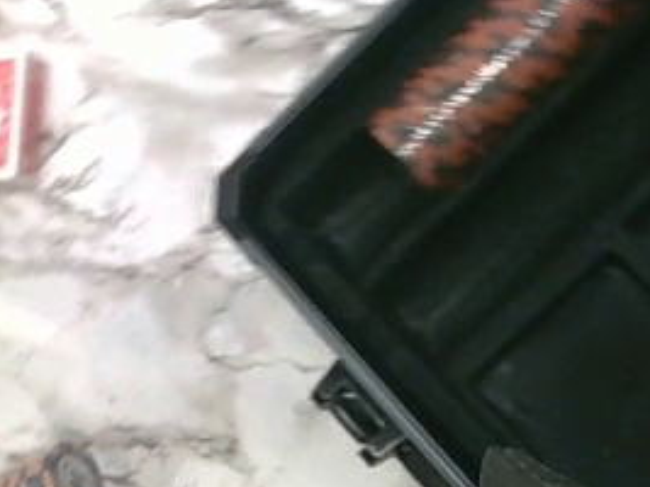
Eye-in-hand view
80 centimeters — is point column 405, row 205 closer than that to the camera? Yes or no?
Yes
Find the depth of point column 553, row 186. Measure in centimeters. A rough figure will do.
It's roughly 36 centimeters from the lens.
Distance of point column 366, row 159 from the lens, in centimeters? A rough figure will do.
37 centimeters from the camera.
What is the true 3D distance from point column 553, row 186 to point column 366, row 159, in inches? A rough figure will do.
The distance is about 3 inches.
